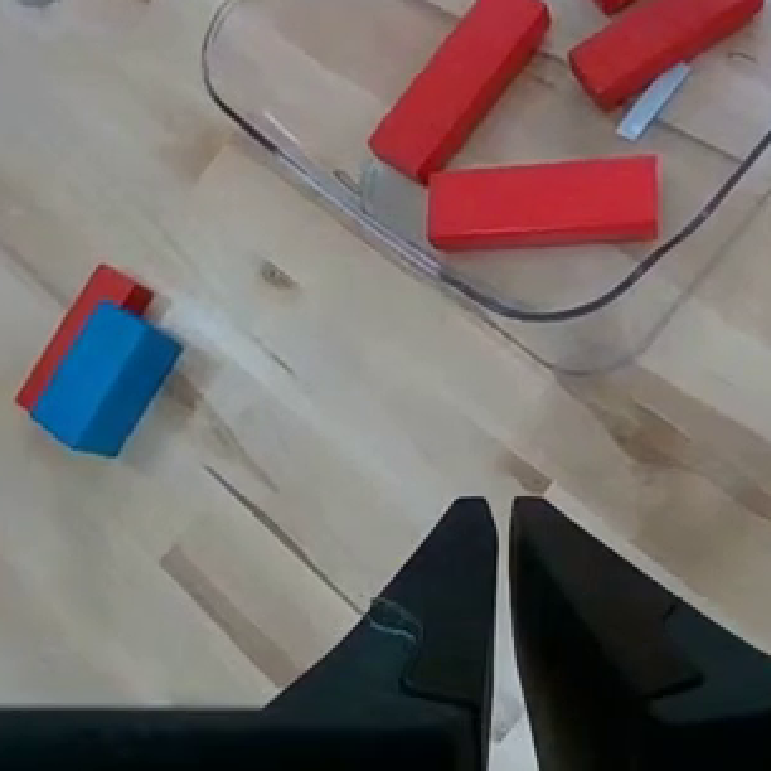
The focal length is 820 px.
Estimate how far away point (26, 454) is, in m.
0.381
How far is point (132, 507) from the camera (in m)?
0.359
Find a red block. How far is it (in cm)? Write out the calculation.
Pixel: (487, 49)
Edge pixels: (433, 58), (493, 105)
Size in pixels = √((493 - 433)² + (105 - 58)²) = 76 px
True size ≈ 3.2 cm
Depth = focal length · true size / size in pixels = 820 · 3.2 / 76 = 34.5 cm
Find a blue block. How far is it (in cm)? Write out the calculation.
Pixel: (119, 364)
Edge pixels: (66, 445), (144, 321)
Size in pixels = √((144 - 66)² + (445 - 321)²) = 146 px
True size ≈ 6.1 cm
Depth = focal length · true size / size in pixels = 820 · 6.1 / 146 = 34.3 cm
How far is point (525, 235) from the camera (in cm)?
32.2
